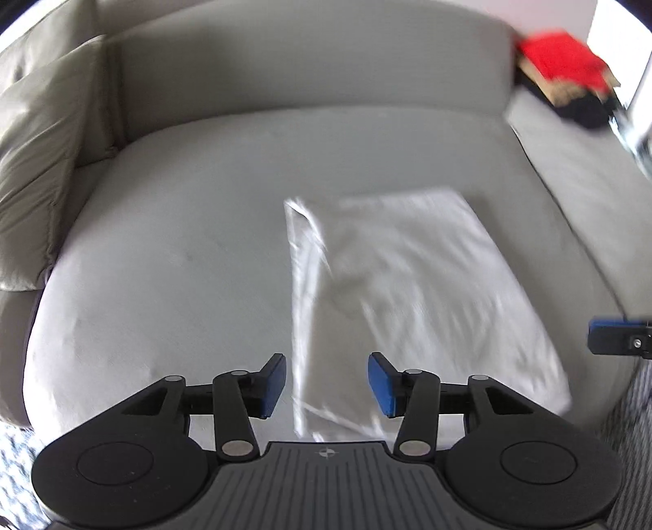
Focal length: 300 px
[request] Give me the depth of the spot at pixel <357, 224>. Give it in inches. Round it. Return JSON.
[reply] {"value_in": 11}
[request] Estimate the distance between the camera and the spot at pixel <283, 331>. Give it in inches. Round it. Return JSON.
[reply] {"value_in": 9}
[request] Estimate the true distance between the spot at pixel <283, 331> and the spot at pixel <357, 224>. Give it in inches. Round it. Return JSON.
[reply] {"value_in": 5}
[request] Please compute the straight-line distance between the spot at pixel <211, 164> and the spot at pixel <577, 277>. Give it in inches. Round it. Return JSON.
[reply] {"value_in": 19}
[request] i need the depth for the spot at pixel <469, 243>
Give it in inches. Round it. Return JSON.
[reply] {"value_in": 11}
[request] how about the spot at pixel <211, 164>, is it farther than 30 inches from the camera
Return JSON.
[reply] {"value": false}
[request] Please give distance of the spot at pixel <335, 155> from the spot at pixel <469, 243>. Give it in inches. Round it. Return JSON.
[reply] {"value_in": 8}
